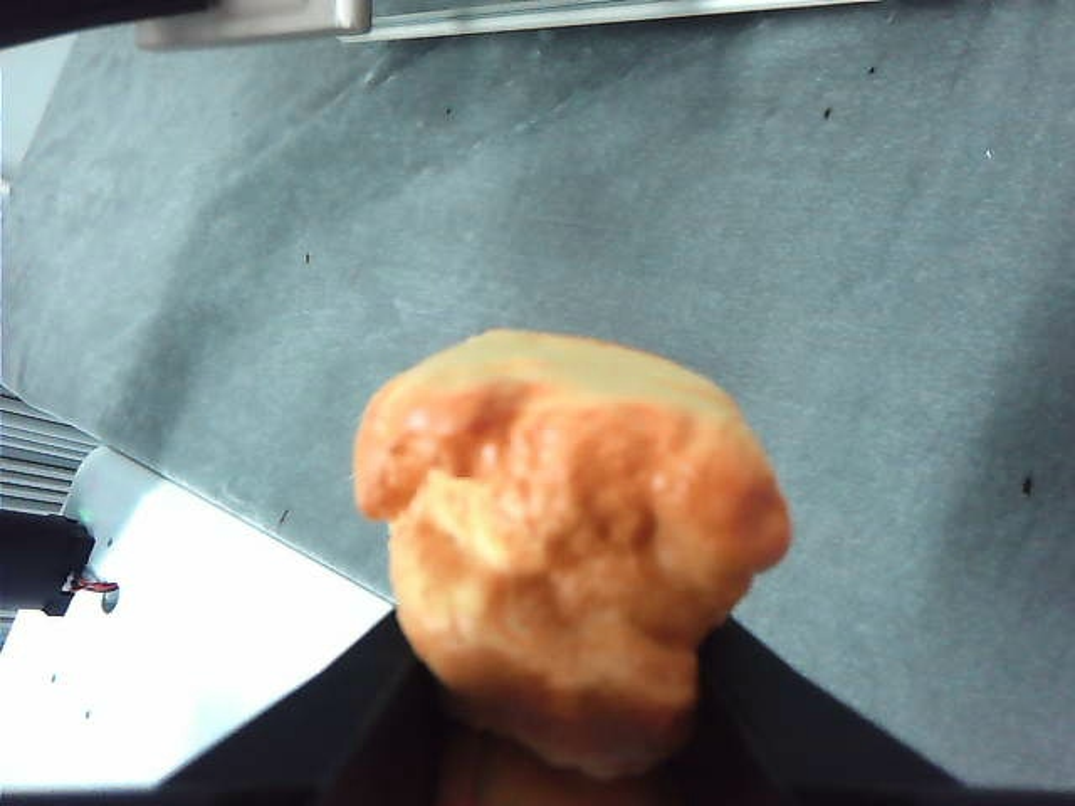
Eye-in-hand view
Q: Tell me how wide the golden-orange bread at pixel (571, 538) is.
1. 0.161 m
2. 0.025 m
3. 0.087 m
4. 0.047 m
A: 4
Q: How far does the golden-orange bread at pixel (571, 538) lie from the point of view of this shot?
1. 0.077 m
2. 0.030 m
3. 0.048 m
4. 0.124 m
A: 1
